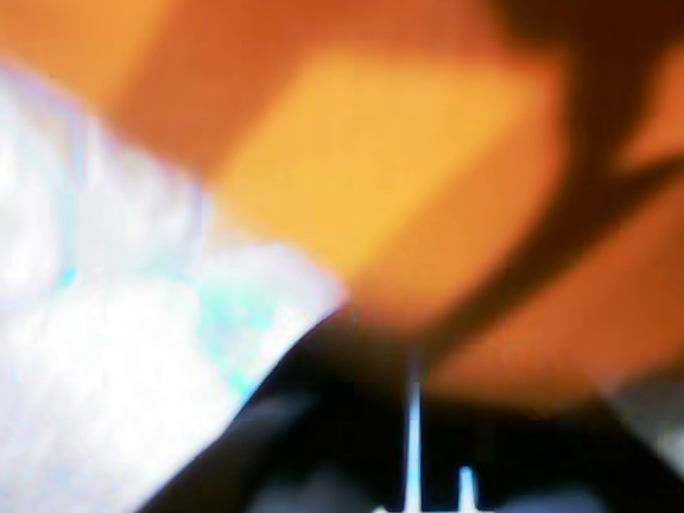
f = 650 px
> depth of the point at (211, 216)
Measure in cm. Leave out the unit.
16.5
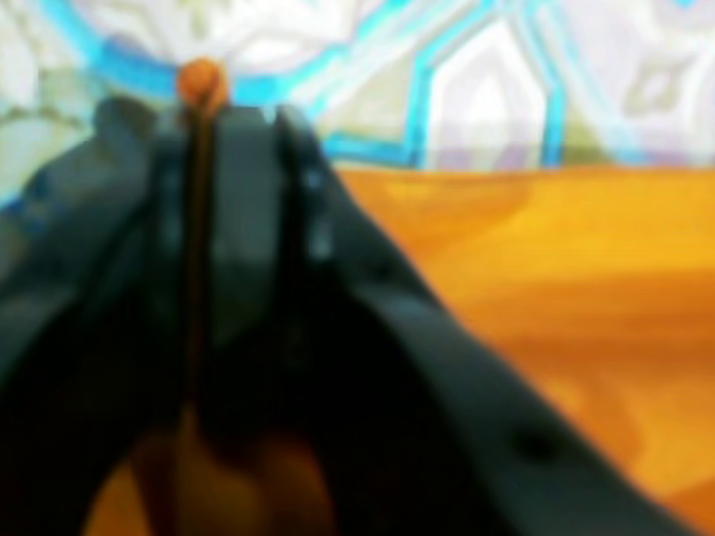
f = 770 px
> depth of the point at (526, 127)
Measure in cm. Leave out the unit.
16.2
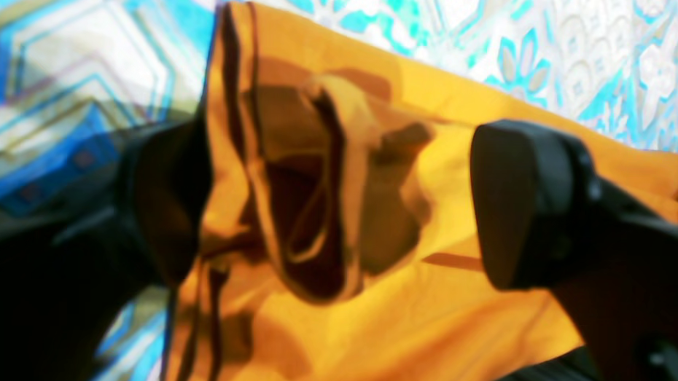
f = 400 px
> depth of the point at (199, 55)
Measure in cm. Leave out the unit.
11.3
